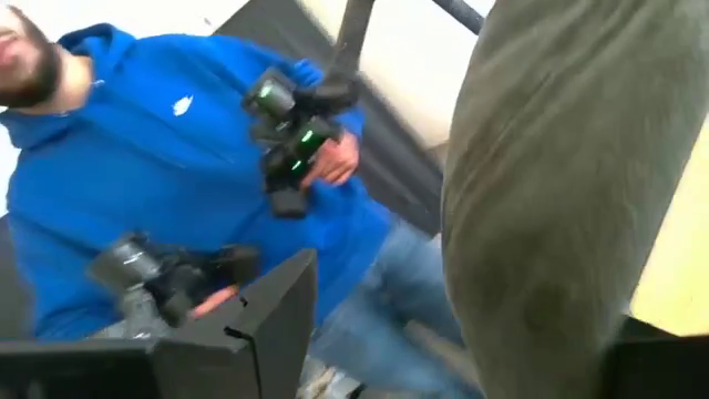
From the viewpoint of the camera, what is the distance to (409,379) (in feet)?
2.836

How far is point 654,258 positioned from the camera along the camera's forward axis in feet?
1.123

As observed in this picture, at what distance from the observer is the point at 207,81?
0.697 metres

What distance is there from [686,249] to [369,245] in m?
0.513

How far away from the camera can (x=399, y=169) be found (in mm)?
2264

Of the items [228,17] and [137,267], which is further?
[228,17]

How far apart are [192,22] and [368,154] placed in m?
1.176

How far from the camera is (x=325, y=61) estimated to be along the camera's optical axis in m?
2.041

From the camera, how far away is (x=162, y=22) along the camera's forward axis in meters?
1.794

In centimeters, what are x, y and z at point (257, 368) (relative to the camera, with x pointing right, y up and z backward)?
(-1.7, -2.8, -5.9)

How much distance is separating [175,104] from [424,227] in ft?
6.338

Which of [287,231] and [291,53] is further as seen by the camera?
[291,53]

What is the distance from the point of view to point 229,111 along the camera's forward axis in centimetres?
68.7

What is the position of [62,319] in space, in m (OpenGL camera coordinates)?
(-0.523, -0.211, -0.624)

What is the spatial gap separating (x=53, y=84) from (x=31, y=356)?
79.5cm

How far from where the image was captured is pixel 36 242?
0.650 m

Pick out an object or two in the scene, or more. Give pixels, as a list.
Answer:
- hat [576,190]
